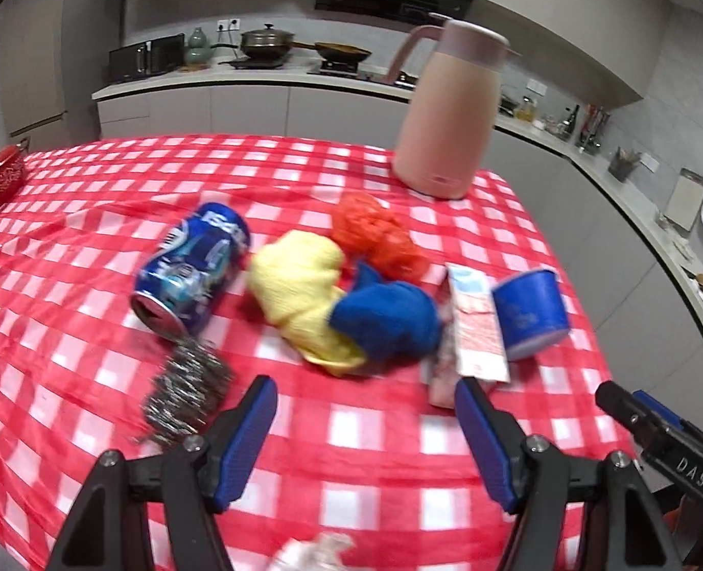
Query: quick check: the surface at (304, 539) or the surface at (125, 240) closer to cam?
Result: surface at (304, 539)
Query: Along the optical axis, what's the offset from the surface at (427, 310) to the surface at (236, 96)? (Unit: metres)
Result: 1.124
Query: Need the camera-distance difference: the surface at (469, 149) minus the surface at (118, 388). (Unit: metres)
Result: 0.201
Query: From the viewpoint of this shot, is the surface at (419, 172) under 0.7 m away?
Result: yes
Query: The surface at (419, 172) and the surface at (427, 310): distance? (Unit: metres)
Result: 0.267
